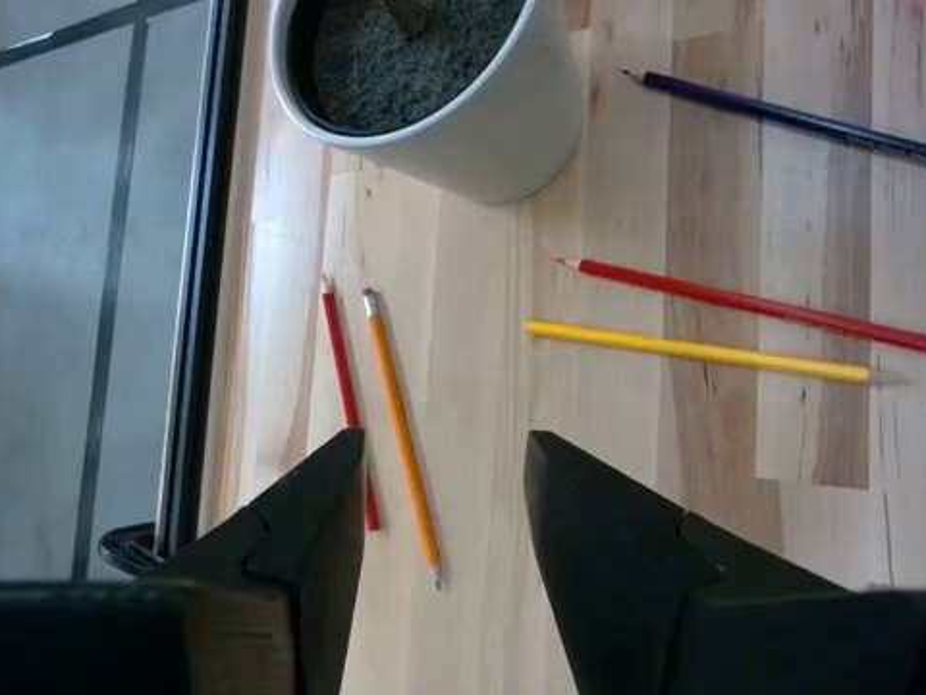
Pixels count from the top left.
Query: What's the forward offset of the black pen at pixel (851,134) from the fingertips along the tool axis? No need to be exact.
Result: 21 centimetres
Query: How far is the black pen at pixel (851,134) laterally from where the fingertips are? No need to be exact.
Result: Right: 20 centimetres
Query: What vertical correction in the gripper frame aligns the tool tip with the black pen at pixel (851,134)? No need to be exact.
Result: Up: 5 centimetres
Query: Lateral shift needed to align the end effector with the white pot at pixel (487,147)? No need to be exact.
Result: Right: 3 centimetres
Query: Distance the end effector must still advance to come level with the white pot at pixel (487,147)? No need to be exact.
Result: 20 centimetres
